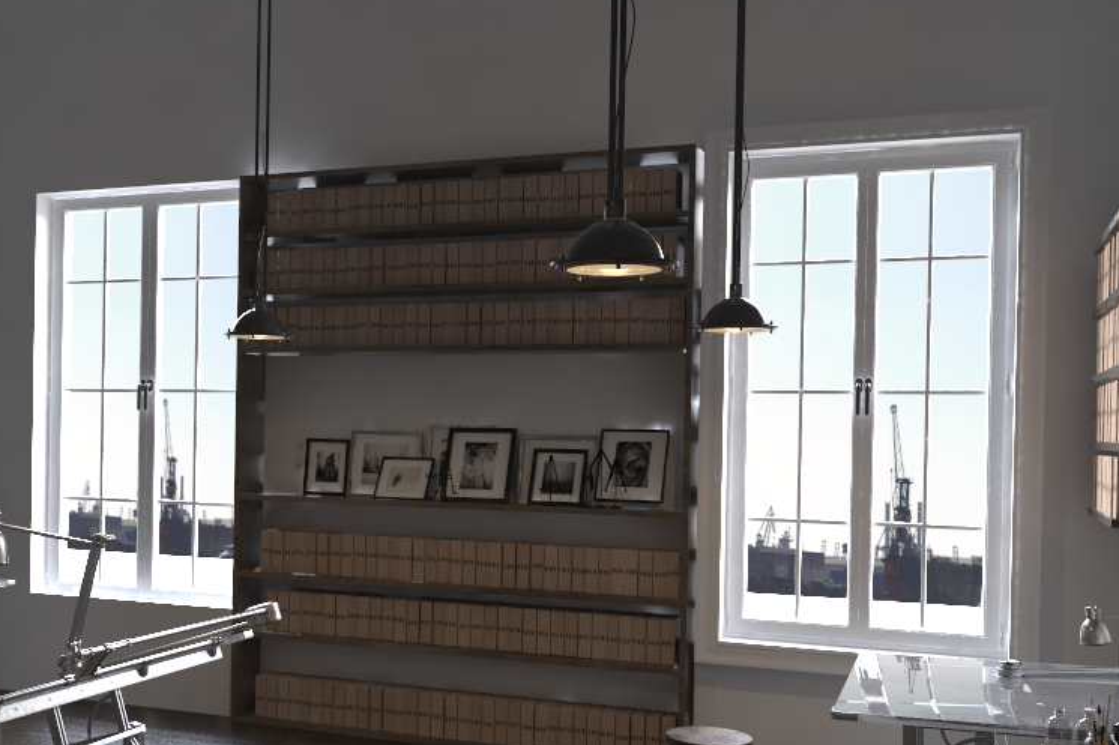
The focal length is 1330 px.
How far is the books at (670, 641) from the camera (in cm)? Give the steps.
Edges: (670, 618), (669, 666)
Physical size ≈ 23.7 cm
Apparent size = √((670 − 669)² + (666 − 618)²) = 48 px
Depth = focal length × physical size ÷ apparent size = 1330 × 23.7 ÷ 48 = 656.7 cm
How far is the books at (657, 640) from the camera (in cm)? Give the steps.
Edges: (658, 617), (657, 664)
Physical size ≈ 23.4 cm
Apparent size = √((658 − 657)² + (664 − 617)²) = 47 px
Depth = focal length × physical size ÷ apparent size = 1330 × 23.4 ÷ 47 = 662.2 cm
